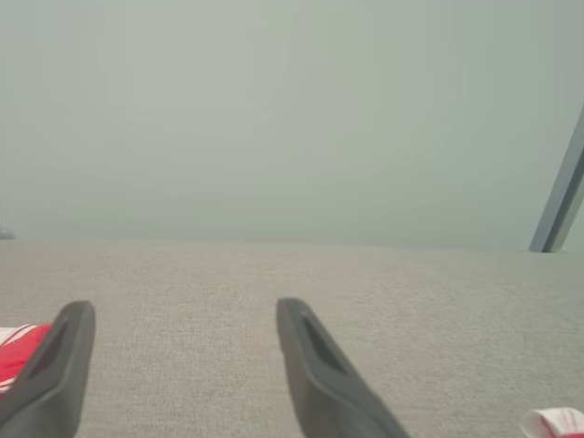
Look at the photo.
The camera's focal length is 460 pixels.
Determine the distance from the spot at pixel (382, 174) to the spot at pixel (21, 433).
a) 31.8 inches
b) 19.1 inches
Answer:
a)
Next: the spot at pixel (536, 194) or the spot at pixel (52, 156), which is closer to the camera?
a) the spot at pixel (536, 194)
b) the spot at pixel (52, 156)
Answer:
b)
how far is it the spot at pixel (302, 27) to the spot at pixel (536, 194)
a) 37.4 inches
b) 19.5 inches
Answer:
b)
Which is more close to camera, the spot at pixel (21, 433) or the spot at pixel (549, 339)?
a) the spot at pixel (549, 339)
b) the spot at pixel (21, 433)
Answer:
b)
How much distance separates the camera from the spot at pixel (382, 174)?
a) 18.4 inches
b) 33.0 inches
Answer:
b)
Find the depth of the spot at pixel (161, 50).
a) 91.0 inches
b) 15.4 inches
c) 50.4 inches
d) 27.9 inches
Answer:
d)
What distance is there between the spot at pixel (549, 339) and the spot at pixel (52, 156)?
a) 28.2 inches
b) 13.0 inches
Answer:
a)
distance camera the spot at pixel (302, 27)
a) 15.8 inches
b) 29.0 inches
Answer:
b)
